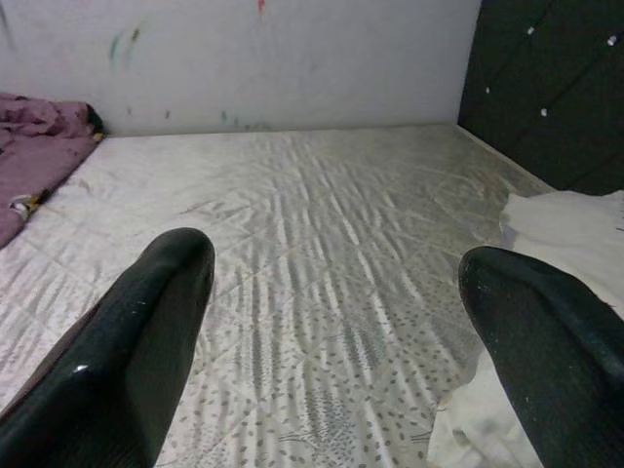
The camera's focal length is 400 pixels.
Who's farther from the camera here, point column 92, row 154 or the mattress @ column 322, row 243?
point column 92, row 154
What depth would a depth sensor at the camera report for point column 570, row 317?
approx. 0.066 meters
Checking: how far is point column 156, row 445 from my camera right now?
approx. 0.074 meters
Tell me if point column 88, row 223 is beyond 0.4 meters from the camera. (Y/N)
Y
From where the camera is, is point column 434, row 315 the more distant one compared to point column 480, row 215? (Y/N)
N
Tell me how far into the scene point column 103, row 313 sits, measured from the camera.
approx. 0.065 meters
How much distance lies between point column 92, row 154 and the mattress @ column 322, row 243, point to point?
approx. 0.816 meters
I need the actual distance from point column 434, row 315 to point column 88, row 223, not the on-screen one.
approx. 0.731 meters
